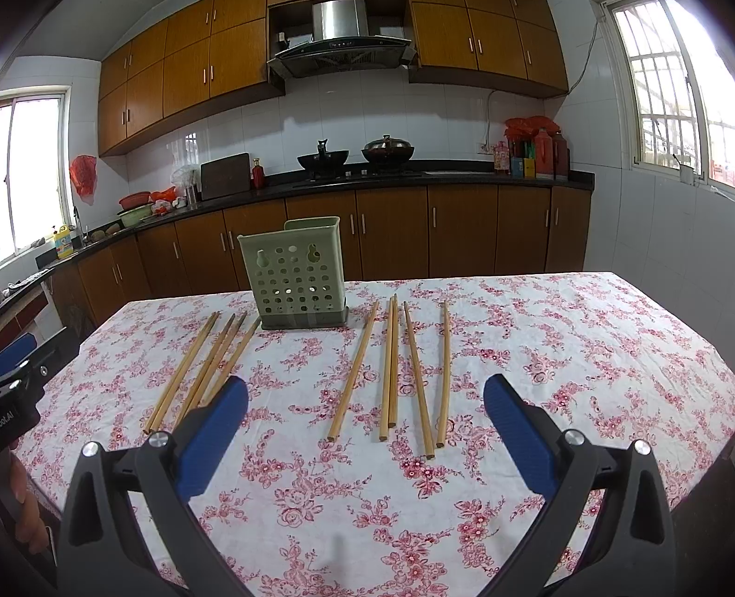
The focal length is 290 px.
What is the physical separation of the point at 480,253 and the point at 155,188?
8.395 feet

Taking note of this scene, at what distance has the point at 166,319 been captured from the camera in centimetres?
44.1

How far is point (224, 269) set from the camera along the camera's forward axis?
1.547 metres

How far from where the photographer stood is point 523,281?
1.619ft

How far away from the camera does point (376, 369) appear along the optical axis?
1.011 feet

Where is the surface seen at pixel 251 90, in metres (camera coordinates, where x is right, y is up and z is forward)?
(-0.728, 1.309, 1.337)

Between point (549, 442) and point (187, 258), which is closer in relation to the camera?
point (549, 442)

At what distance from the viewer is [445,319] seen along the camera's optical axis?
1.260ft

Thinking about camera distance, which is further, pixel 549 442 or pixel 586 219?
pixel 586 219

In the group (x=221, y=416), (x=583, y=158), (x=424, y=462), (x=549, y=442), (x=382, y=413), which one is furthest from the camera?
(x=583, y=158)

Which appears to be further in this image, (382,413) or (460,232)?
(460,232)

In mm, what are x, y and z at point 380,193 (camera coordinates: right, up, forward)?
(68, 540, 1395)

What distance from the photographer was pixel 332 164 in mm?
1505

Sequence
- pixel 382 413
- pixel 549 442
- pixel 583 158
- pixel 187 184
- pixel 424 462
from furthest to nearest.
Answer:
pixel 187 184
pixel 583 158
pixel 382 413
pixel 424 462
pixel 549 442

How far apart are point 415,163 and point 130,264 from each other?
2.048 m

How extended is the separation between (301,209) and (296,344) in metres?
1.211

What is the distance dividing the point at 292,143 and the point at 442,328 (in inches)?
74.04

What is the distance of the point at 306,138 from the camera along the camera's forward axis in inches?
68.09

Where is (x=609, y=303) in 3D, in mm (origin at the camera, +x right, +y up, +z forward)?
(446, -8, 386)

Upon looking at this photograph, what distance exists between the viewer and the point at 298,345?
1.167 feet

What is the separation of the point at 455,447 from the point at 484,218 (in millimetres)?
1481

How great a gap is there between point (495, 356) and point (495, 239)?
1.385m

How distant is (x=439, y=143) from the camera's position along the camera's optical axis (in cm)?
175.2
